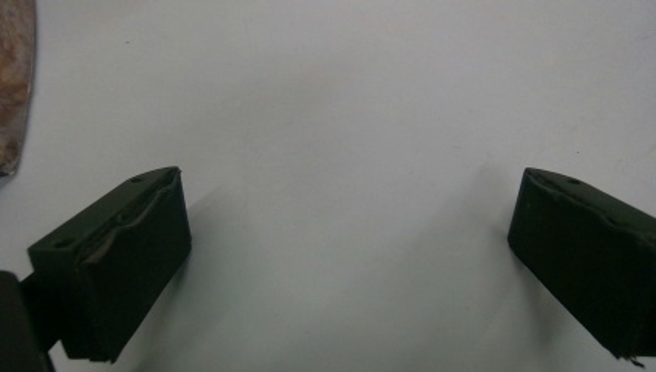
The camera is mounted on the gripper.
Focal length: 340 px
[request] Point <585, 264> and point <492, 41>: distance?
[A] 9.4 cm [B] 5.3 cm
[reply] [A] 9.4 cm
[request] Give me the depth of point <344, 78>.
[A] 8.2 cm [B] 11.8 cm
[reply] [B] 11.8 cm
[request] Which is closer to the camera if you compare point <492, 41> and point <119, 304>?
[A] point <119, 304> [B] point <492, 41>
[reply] [A] point <119, 304>
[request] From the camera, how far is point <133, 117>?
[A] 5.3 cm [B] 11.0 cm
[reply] [B] 11.0 cm
